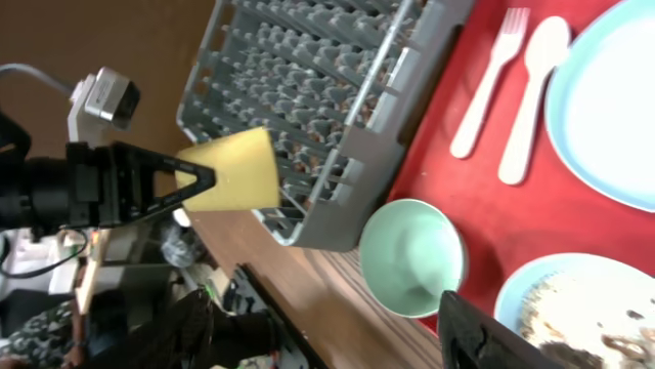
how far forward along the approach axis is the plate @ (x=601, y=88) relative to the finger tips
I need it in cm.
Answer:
22.1 cm
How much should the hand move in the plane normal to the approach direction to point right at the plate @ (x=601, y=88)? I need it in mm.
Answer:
Right by 236 mm, up by 28 mm
